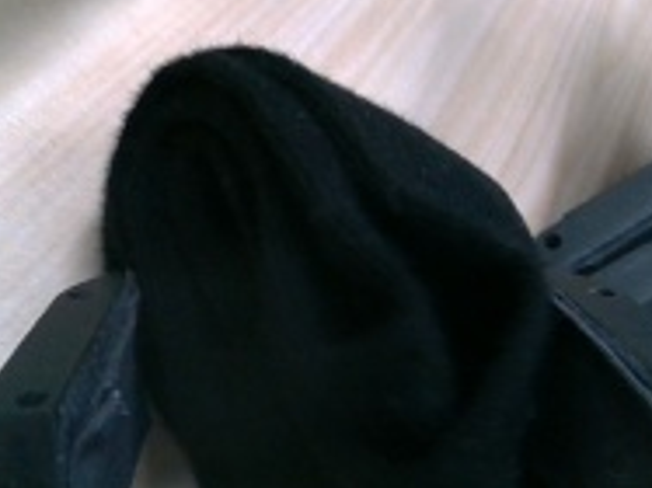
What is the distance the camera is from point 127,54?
0.431 ft

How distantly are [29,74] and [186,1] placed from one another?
39mm

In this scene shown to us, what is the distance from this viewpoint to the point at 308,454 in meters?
0.08

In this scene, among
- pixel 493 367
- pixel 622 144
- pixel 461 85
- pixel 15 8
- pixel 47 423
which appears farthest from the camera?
pixel 622 144

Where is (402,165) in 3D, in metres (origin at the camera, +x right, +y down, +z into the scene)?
(0.008, -0.009, 0.085)

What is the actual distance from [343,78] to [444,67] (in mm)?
36

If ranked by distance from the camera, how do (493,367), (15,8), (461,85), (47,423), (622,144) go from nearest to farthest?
1. (47,423)
2. (493,367)
3. (15,8)
4. (461,85)
5. (622,144)

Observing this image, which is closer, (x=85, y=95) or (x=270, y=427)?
(x=270, y=427)

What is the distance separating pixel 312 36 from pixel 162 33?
0.123ft

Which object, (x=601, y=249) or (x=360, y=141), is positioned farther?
(x=601, y=249)

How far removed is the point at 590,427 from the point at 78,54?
97 mm

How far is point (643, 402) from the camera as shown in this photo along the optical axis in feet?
0.23

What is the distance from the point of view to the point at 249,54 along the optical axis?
9.2 cm

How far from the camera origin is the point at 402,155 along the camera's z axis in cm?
8.6

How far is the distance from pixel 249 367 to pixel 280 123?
2.8 cm

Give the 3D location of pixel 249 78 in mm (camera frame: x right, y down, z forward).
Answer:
(-9, -19, 87)

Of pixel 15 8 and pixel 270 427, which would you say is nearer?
pixel 270 427

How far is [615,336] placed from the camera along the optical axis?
0.262ft

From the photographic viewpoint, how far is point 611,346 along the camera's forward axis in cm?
7.8

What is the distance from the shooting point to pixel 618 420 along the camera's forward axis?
7.4 cm

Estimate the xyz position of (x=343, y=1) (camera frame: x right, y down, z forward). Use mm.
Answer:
(3, -55, 175)

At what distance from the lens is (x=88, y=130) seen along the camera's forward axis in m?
0.12
